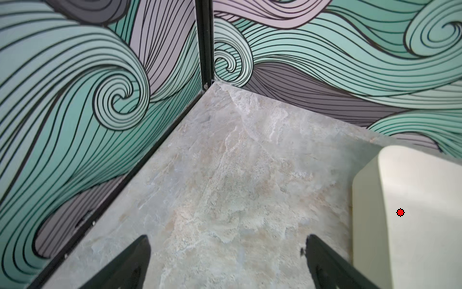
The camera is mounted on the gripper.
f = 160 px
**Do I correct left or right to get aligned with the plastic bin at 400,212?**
right

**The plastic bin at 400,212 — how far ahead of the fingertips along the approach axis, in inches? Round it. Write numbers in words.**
five inches

